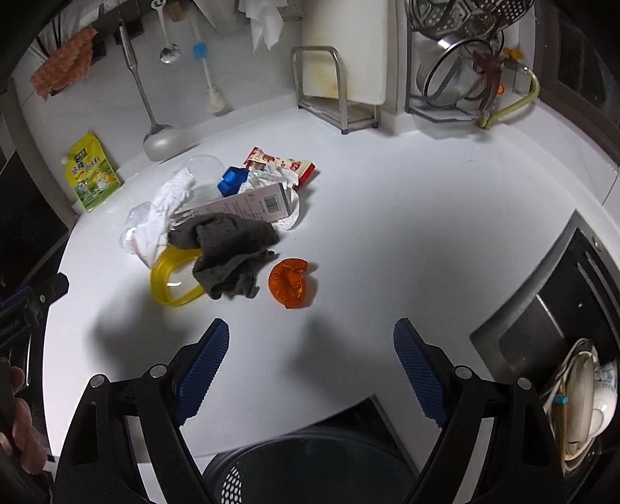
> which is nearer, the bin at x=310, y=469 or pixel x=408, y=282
bin at x=310, y=469
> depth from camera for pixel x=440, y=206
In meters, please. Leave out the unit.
0.259
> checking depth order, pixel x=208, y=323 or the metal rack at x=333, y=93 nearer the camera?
pixel x=208, y=323
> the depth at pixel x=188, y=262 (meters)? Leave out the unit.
0.248
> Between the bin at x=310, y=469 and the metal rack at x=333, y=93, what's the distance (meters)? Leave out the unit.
0.516
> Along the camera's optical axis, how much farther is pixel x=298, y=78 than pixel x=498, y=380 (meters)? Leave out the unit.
0.293
